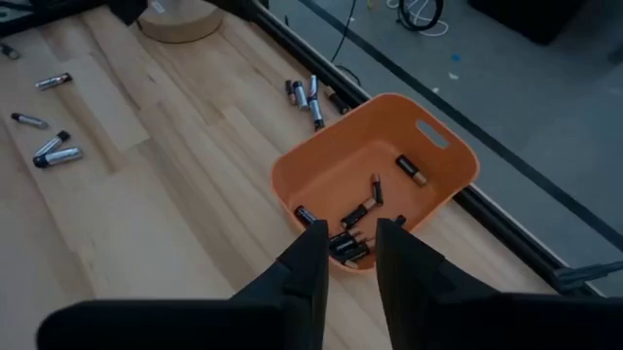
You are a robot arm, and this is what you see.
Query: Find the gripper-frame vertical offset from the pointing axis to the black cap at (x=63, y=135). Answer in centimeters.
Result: down 3.7 cm
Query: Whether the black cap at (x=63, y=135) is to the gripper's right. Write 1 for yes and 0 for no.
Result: 0
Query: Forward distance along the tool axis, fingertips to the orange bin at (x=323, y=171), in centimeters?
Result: approx. 28.2 cm
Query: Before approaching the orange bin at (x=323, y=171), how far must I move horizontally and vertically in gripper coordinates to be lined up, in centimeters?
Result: right 0.2 cm, down 8.0 cm
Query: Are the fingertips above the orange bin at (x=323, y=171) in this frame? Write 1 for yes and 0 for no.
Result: 0
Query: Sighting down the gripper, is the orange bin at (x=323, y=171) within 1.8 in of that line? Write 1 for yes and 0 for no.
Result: 0
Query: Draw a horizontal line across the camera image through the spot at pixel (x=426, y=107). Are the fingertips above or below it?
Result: below
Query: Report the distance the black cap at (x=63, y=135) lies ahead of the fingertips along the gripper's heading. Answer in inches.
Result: approx. 11.7 in
